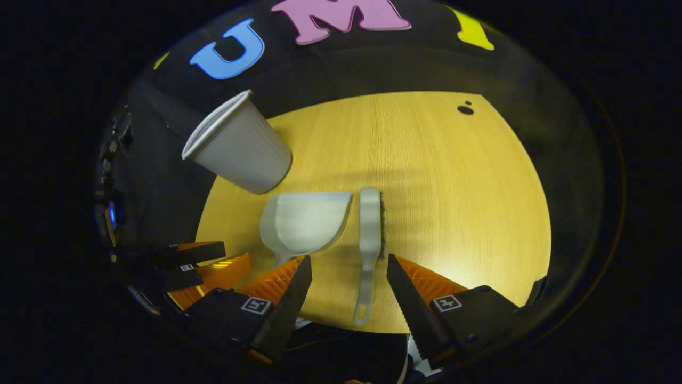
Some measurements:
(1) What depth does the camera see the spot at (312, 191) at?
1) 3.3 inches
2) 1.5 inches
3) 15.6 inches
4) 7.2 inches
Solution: 3)
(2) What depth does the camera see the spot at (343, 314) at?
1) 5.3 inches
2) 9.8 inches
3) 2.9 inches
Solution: 2)
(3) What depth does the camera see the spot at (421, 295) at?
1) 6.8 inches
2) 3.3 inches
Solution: 2)
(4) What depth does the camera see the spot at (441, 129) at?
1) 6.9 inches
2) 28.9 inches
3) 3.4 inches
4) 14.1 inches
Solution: 4)
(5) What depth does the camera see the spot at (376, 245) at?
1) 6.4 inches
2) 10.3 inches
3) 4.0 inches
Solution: 2)
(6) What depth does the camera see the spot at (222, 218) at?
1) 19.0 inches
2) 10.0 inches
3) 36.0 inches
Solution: 1)
